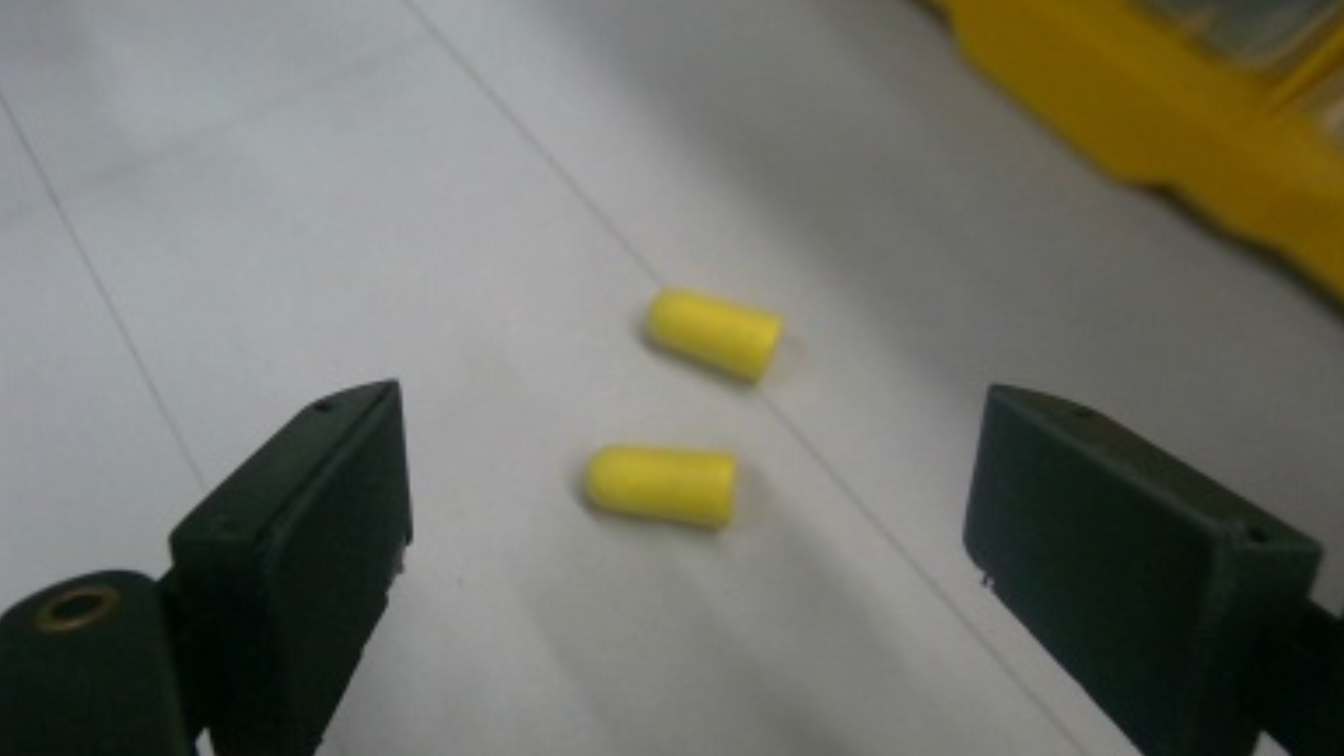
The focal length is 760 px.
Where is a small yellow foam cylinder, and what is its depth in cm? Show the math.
Position in the image: (663, 484)
Endpoints: (585, 479), (728, 491)
Apparent size = sqrt((728 - 585)^2 + (491 - 479)^2) = 144 px
Real size ≈ 2.4 cm
Distance = focal length * real size / apparent size = 760 * 2.4 / 144 = 12.7 cm
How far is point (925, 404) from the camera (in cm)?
14.5
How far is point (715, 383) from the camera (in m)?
0.15
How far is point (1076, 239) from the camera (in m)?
0.16
